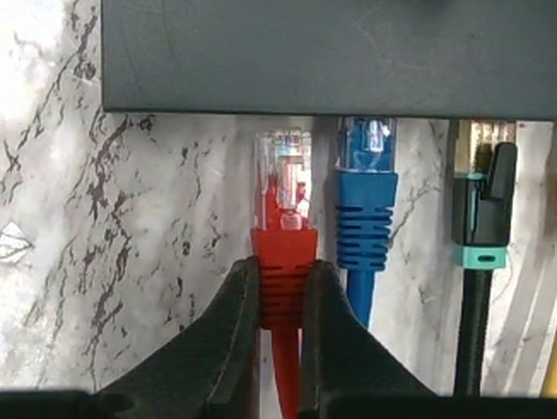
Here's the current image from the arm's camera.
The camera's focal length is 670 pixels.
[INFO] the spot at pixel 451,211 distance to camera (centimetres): 16.7
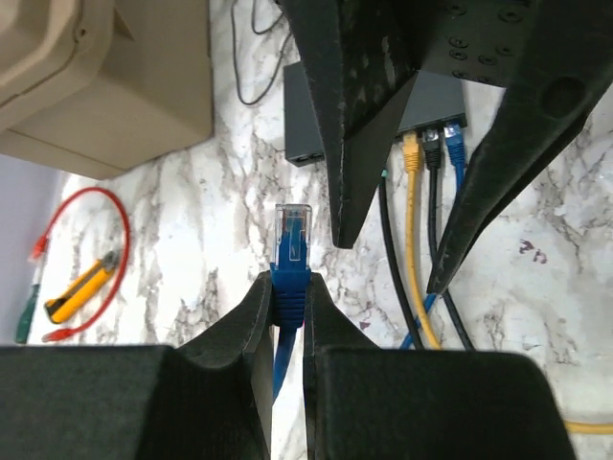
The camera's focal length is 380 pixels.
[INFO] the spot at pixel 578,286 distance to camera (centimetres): 25.0
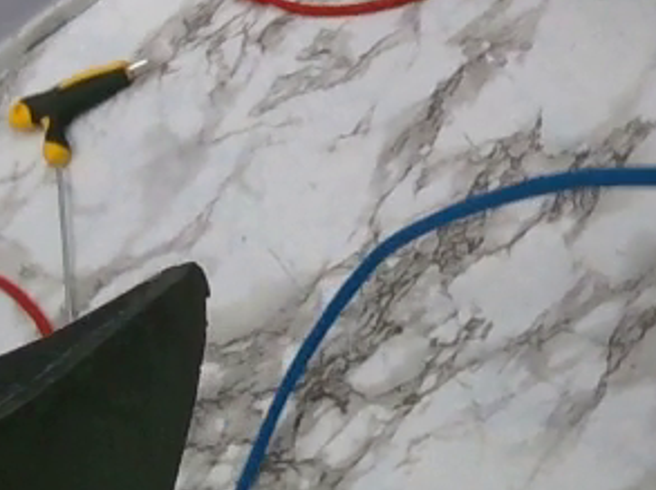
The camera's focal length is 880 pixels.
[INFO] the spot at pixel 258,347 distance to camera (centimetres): 43.0
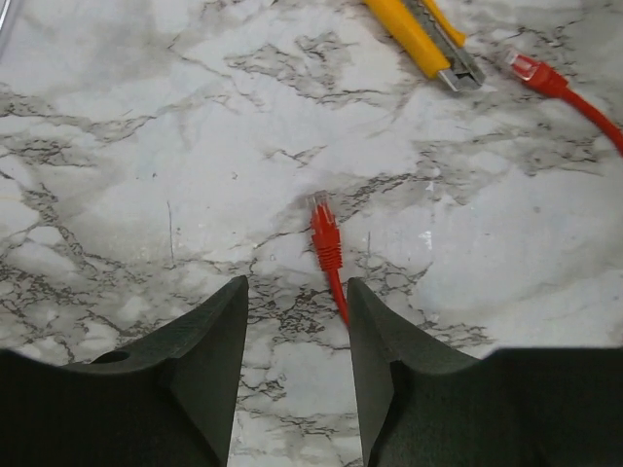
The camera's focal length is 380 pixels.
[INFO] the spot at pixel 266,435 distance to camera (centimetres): 21.0
